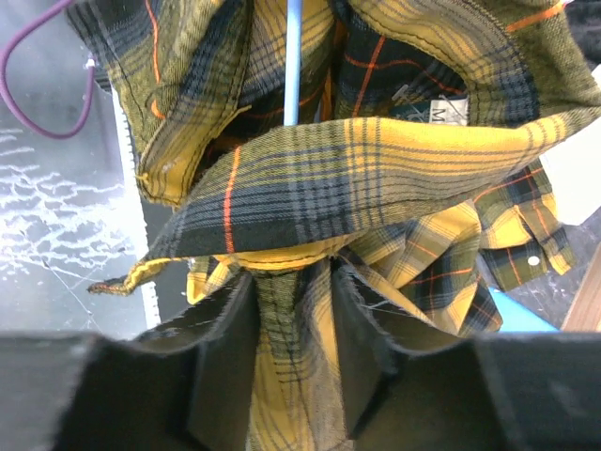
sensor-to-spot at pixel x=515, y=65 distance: 11 centimetres
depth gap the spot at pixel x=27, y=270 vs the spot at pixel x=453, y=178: 33 centimetres
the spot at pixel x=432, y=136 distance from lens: 10 centimetres
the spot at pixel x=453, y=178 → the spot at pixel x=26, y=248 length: 50 centimetres
